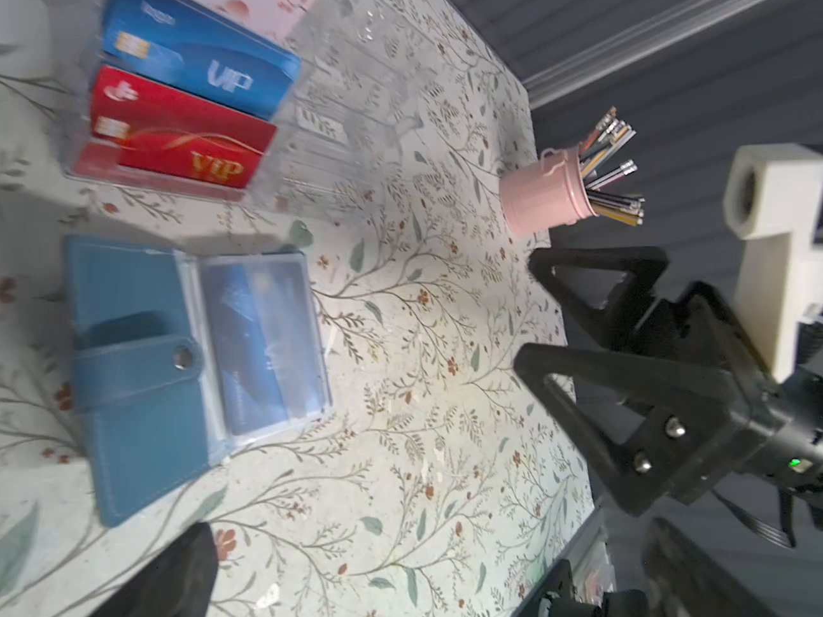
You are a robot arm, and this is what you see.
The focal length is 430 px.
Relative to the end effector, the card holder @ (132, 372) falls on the left.
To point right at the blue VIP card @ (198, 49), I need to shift 0.104 m left and 0.096 m up.
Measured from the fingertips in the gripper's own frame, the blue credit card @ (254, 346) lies 0.093 m left, 0.041 m down and 0.142 m forward.
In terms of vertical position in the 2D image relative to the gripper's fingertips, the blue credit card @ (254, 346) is further up.
